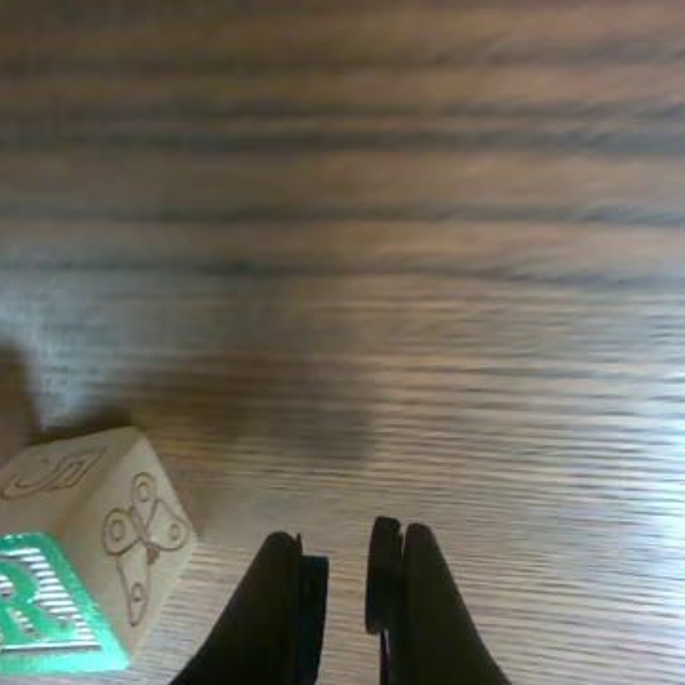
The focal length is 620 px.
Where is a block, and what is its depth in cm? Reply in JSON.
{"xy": [54, 562], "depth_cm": 9.5}
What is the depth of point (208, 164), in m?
0.094
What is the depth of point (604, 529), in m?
0.105
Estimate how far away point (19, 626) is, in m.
0.103
